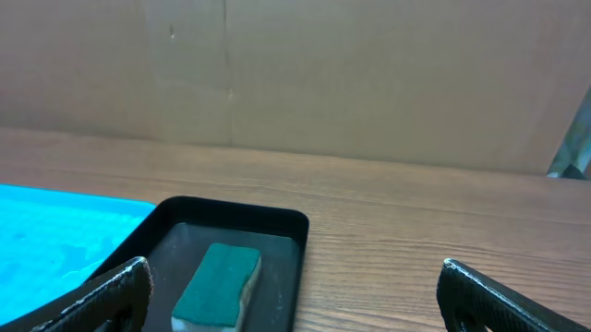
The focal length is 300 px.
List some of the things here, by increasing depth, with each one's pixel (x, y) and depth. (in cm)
green sponge: [217, 298], 26.2 cm
blue tray: [52, 242], 35.2 cm
black tray: [175, 237], 37.4 cm

